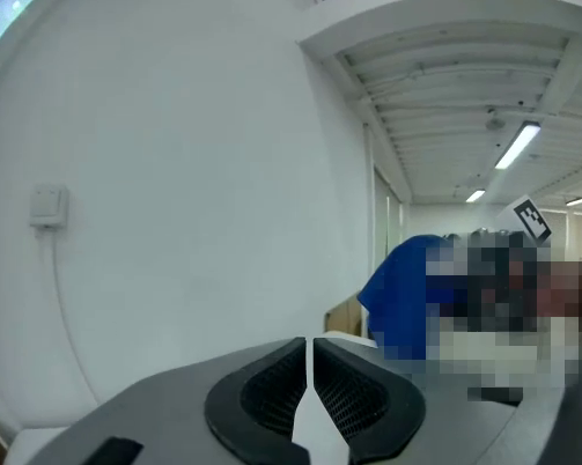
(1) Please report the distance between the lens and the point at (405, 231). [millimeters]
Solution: 4450
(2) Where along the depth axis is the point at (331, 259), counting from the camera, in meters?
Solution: 1.047
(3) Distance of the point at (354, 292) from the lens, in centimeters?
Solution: 135.4
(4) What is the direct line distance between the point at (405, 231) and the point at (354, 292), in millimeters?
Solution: 4176
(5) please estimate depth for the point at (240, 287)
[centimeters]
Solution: 56.6
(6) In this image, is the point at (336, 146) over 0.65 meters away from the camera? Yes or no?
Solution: yes
